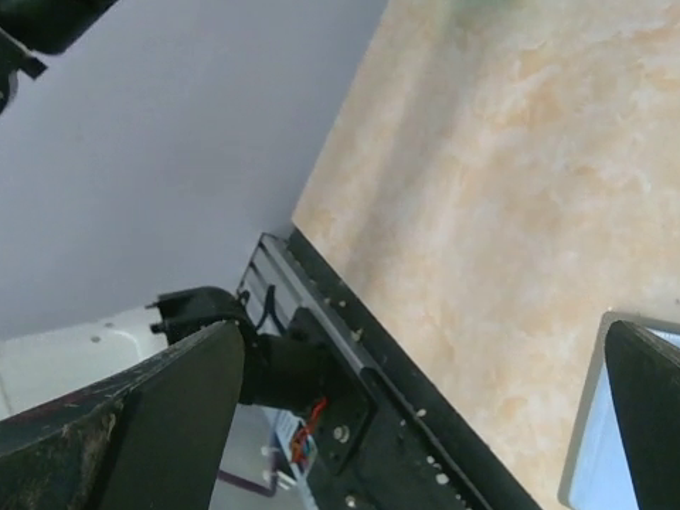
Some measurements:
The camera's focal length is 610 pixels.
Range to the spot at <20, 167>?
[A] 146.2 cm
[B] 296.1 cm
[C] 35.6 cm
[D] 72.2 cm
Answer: [D]
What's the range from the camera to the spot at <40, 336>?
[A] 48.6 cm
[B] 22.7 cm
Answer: [A]
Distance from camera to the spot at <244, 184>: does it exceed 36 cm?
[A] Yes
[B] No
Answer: [A]
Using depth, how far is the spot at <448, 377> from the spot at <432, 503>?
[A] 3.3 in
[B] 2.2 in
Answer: [A]
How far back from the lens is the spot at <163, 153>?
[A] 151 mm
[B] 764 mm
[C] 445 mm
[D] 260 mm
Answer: [B]
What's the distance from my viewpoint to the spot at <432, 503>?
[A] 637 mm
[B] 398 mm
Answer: [B]
